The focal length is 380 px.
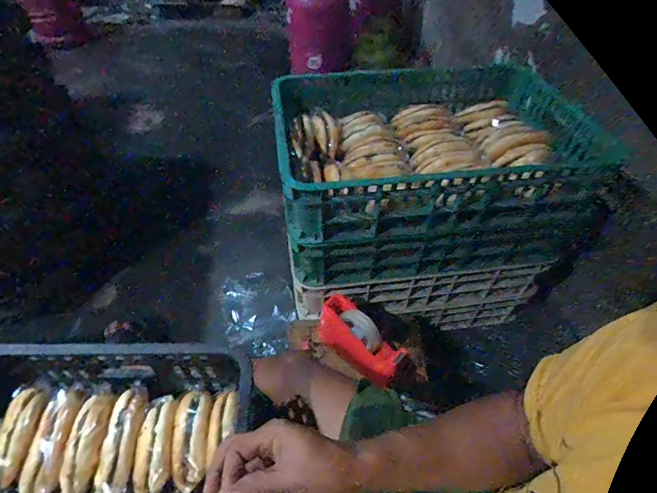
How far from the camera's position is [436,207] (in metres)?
0.701

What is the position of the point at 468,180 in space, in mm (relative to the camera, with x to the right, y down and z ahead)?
(239, -113, 653)

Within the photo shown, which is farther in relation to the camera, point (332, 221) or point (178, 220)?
point (178, 220)

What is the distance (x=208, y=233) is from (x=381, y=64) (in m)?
0.636

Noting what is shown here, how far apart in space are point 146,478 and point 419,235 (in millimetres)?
592

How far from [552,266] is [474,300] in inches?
7.38

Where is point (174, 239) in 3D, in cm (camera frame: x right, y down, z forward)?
(-44.0, -2.1, 109.3)

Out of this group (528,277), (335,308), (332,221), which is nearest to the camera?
(332,221)

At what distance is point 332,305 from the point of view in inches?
30.65

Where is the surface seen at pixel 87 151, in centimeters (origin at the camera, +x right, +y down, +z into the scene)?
(-60.6, -23.9, 96.0)

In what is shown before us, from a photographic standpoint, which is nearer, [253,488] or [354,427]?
[253,488]

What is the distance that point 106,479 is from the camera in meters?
0.509

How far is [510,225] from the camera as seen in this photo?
76.0 cm

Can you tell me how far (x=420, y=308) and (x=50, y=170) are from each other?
97.8 centimetres

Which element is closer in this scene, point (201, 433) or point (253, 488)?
point (253, 488)

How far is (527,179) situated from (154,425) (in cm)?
70.8

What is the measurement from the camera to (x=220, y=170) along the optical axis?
100.5cm

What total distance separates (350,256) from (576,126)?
49.8cm

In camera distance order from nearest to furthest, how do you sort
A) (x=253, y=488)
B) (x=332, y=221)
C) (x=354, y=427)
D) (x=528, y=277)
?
1. (x=253, y=488)
2. (x=354, y=427)
3. (x=332, y=221)
4. (x=528, y=277)

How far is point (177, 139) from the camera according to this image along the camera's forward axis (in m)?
0.973

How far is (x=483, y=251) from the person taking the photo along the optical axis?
80.7cm

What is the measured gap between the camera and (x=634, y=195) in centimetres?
69.8

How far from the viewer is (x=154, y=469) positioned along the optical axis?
51.9 centimetres
